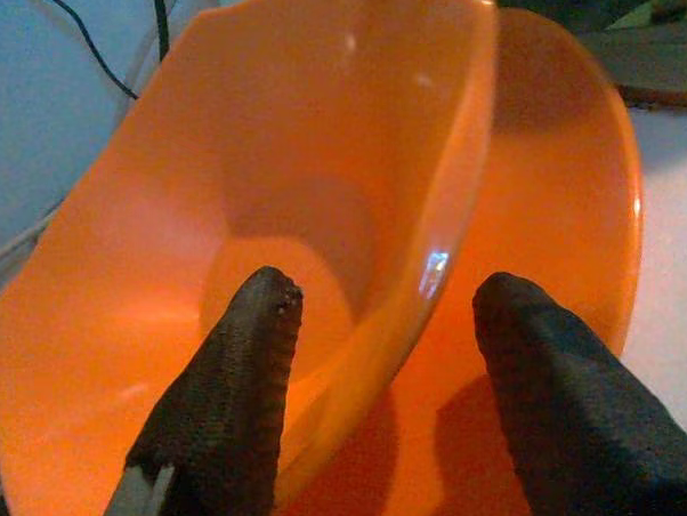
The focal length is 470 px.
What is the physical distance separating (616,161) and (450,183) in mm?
55

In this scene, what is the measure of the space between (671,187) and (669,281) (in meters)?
0.029

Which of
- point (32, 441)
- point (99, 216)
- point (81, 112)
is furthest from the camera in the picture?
point (81, 112)

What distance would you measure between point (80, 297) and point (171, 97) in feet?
0.333

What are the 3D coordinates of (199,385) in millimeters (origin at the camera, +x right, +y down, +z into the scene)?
(-21, 18, 66)

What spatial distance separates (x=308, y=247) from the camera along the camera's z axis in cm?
19.4

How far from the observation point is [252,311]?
0.272 ft

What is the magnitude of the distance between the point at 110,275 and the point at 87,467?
8.8cm

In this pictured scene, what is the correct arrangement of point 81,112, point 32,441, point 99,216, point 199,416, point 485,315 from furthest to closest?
point 81,112, point 99,216, point 32,441, point 485,315, point 199,416

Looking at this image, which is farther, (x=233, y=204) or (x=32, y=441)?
(x=233, y=204)

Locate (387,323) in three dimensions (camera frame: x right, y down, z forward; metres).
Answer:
(0.008, 0.011, 0.080)

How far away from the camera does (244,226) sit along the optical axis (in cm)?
22.3

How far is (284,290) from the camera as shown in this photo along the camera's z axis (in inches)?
3.68

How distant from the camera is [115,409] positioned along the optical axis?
7.47 inches

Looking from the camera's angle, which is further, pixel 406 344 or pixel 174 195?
pixel 174 195

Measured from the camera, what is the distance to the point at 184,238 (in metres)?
0.228

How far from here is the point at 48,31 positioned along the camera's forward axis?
36.5 cm

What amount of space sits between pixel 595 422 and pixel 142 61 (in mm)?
436

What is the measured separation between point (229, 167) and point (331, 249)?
73 millimetres

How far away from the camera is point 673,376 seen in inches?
4.00

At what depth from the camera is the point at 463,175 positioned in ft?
0.273

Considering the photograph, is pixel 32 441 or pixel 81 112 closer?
pixel 32 441

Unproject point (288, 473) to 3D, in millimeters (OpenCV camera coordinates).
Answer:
(-10, 39, 83)
